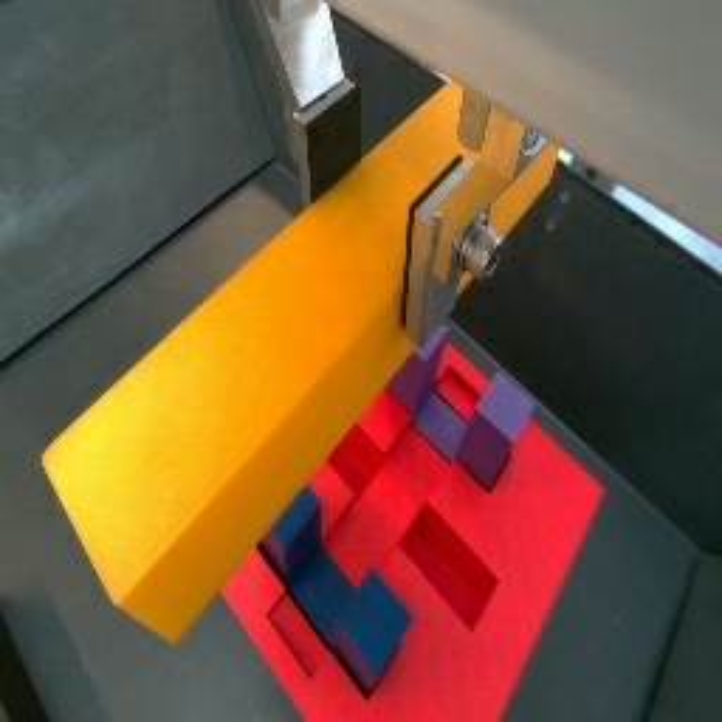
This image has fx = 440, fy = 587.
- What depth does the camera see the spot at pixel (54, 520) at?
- The depth is 35.3 centimeters.
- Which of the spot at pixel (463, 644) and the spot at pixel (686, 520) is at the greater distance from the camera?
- The spot at pixel (686, 520) is further.
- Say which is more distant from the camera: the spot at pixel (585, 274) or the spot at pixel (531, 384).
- Looks like the spot at pixel (531, 384).
